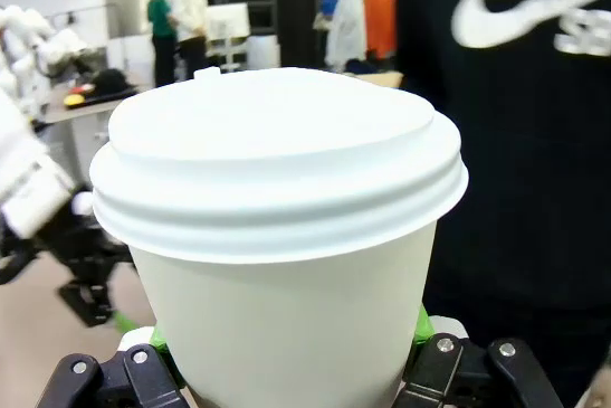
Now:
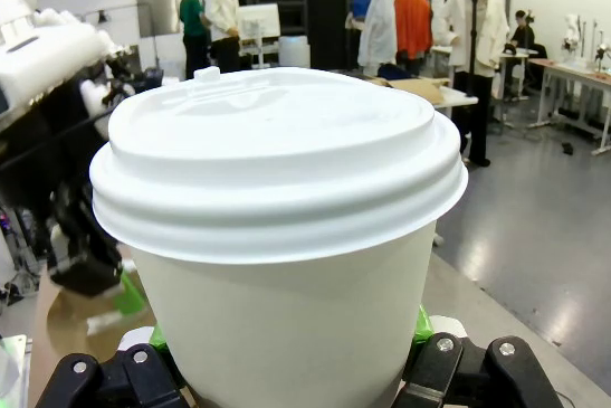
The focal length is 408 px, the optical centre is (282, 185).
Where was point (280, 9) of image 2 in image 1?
[249, 9]
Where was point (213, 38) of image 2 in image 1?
[180, 38]
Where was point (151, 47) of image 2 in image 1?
[119, 48]
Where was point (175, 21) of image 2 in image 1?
[144, 22]
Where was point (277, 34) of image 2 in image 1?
[246, 33]
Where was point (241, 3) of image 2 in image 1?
[210, 3]
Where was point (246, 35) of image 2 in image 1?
[214, 35]
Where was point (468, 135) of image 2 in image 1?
hidden
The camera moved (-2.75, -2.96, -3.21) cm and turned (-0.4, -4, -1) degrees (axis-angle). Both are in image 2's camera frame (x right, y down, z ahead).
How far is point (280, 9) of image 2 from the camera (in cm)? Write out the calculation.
In image 1: (249, 9)
Lens distortion: too large to triangulate
Depth by eye ≈ 609.5 cm
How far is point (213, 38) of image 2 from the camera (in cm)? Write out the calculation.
In image 1: (180, 38)
Lens distortion: too large to triangulate
Depth by eye ≈ 397.4 cm
